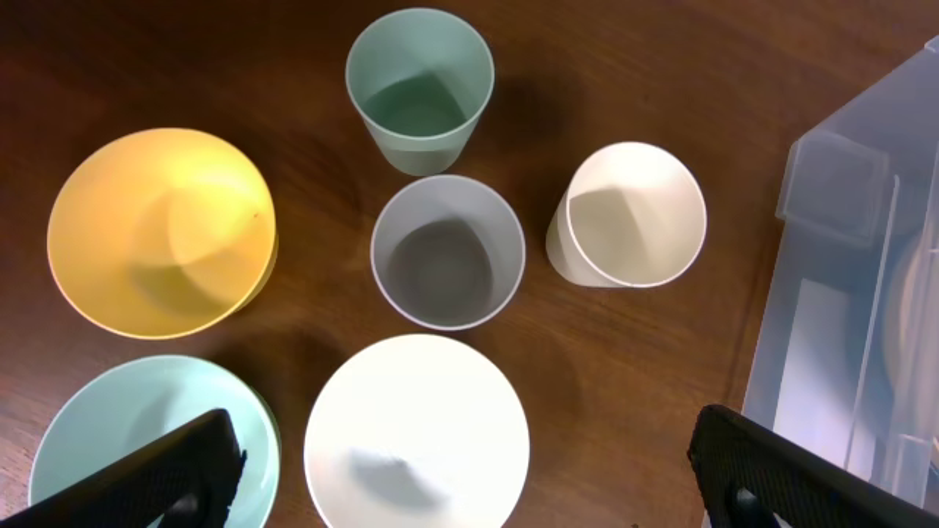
> What 3D move in camera directions (left/right, up/down, forward/back) takes the grey cup near (448, 272) to the position of the mint cup near (420, 88)? Use mm. Count right and up and forward as positive.
(-18, 120, -2)
> From the viewpoint of the camera, is the white bowl near (418, 440) to the right or left of the cream cup near (631, 213)?
left
> Answer right or left: which side of the gripper is the mint plate near (103, 440) on in the image?
left
> To reach the yellow bowl near (162, 228), does the cream cup near (631, 213) need to go left or right, judging by the image?
left
> Given the cream cup near (631, 213), is the mint cup near (420, 88) down or up from it in the picture?
up
> Which vertical direction in the frame gets the white bowl near (418, 440) over to the cream cup near (631, 213)?
up
